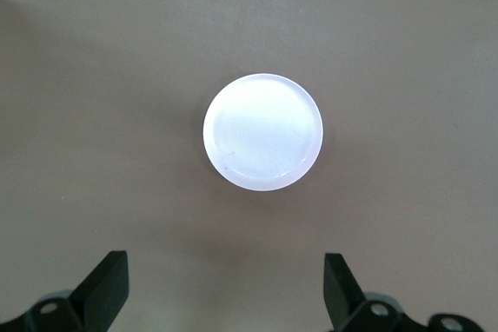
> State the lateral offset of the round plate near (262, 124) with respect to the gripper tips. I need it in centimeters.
right 3
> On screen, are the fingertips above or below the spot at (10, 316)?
above
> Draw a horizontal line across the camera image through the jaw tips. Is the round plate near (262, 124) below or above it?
above
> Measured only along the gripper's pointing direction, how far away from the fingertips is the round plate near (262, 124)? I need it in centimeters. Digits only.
38
